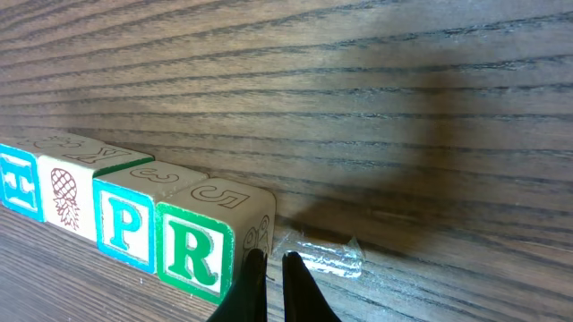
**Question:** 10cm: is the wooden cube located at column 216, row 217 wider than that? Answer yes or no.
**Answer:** no

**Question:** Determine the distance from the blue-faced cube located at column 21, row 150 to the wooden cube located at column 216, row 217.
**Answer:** 9.3cm

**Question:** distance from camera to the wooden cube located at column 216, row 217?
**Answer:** 8.6cm

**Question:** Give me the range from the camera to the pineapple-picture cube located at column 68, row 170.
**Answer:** 10.7cm

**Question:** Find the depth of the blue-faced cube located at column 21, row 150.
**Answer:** 11.5cm

